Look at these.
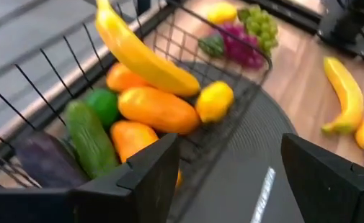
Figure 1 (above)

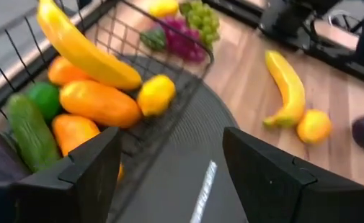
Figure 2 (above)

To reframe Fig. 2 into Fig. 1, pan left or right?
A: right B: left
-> B
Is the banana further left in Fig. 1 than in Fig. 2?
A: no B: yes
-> A
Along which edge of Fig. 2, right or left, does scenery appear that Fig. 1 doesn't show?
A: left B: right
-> B
